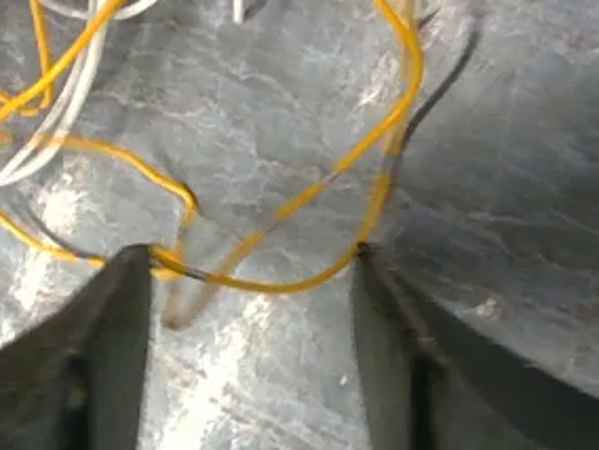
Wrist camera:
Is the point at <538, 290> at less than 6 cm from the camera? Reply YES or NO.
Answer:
NO
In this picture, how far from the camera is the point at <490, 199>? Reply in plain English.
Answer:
Maybe 13.9 cm.
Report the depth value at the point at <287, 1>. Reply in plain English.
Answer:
Somewhere near 14.5 cm.
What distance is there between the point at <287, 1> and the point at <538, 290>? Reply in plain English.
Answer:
About 6.6 cm apart.
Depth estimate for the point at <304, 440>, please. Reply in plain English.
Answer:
Roughly 17.7 cm.
